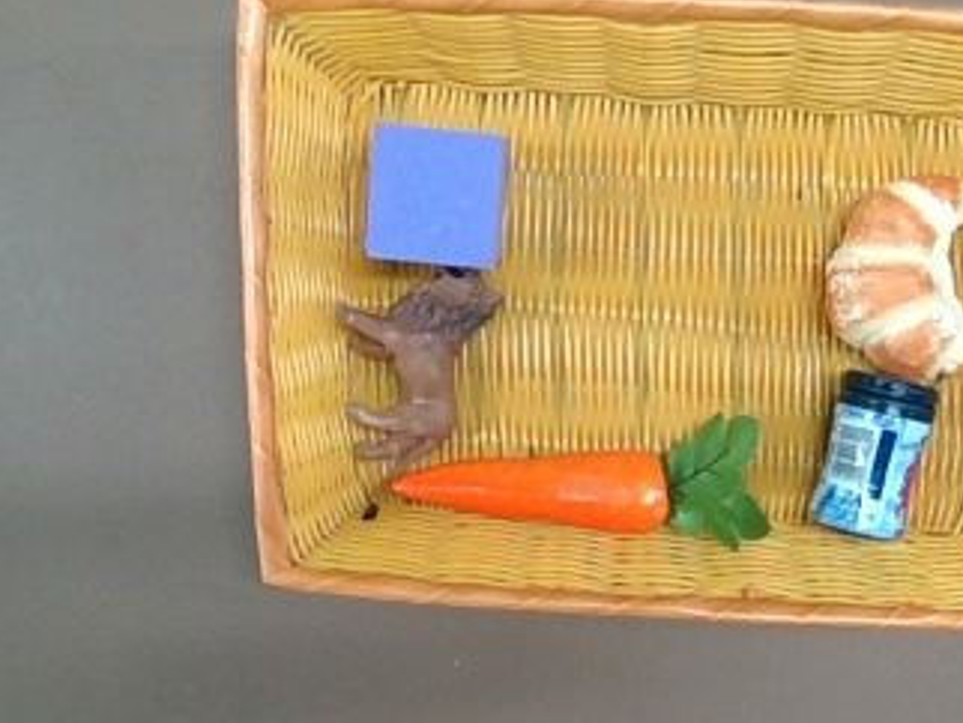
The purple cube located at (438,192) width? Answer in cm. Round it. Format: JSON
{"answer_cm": 6}
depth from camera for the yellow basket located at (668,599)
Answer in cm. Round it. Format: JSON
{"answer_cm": 56}
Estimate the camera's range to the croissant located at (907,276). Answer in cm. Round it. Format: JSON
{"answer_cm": 55}
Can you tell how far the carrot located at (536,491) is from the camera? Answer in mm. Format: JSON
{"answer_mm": 588}
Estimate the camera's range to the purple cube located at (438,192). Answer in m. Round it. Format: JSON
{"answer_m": 0.53}
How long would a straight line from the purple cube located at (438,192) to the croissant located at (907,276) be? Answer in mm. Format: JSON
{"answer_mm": 224}
